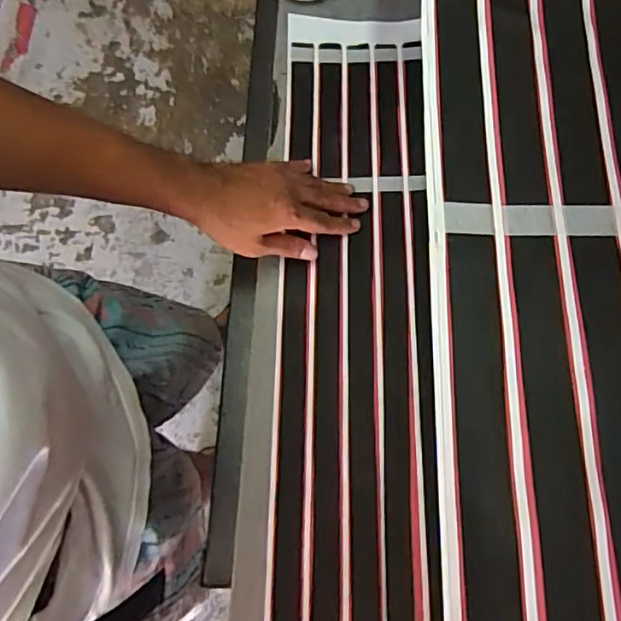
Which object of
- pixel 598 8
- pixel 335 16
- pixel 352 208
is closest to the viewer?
pixel 598 8

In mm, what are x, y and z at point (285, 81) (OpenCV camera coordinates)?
(-30, -291, 709)

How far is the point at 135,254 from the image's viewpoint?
1.550 metres

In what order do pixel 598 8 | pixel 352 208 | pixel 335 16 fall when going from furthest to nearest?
pixel 335 16
pixel 352 208
pixel 598 8

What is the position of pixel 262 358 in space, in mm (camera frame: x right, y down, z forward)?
(-45, 45, 631)

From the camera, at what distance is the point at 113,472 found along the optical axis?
502mm

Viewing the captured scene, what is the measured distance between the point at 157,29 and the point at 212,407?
112.8cm

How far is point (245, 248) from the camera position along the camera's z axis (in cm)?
57.9

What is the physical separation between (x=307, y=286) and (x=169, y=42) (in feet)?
4.605

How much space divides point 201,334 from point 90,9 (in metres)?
1.477

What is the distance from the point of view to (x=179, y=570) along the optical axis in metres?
0.689

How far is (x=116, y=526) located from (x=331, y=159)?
0.413 meters

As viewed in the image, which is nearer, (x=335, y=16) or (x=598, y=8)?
(x=598, y=8)

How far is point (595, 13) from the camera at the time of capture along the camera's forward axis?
33.4cm

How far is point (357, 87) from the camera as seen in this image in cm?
69.1

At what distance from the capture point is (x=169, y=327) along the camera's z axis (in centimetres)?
72.0

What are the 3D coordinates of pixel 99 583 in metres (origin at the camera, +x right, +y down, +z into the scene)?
(-0.152, 0.200, 0.502)

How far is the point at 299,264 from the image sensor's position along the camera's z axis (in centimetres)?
64.0

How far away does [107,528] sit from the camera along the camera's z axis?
1.627 ft

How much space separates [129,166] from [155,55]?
142.7 centimetres

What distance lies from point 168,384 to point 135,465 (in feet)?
0.464

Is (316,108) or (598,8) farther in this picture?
(316,108)
